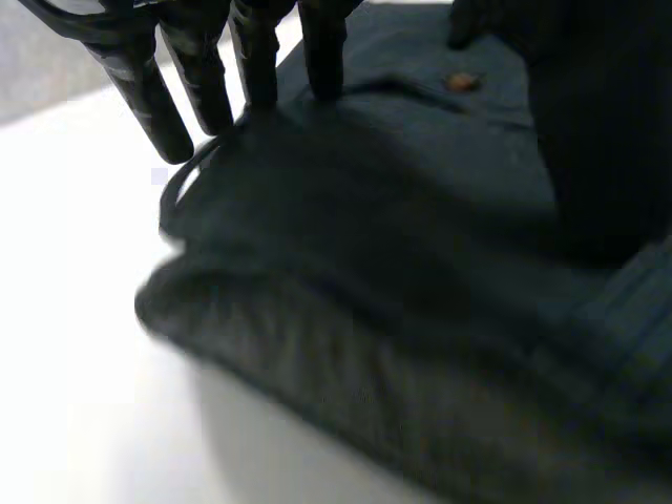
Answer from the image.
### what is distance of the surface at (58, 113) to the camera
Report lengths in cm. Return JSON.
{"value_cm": 51.9}

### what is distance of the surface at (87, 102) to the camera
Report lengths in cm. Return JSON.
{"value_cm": 53.3}

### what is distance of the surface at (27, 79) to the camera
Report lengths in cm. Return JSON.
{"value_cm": 51.9}

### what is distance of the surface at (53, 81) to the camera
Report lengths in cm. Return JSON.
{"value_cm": 53.3}

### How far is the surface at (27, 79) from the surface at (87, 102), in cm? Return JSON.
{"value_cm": 7.3}

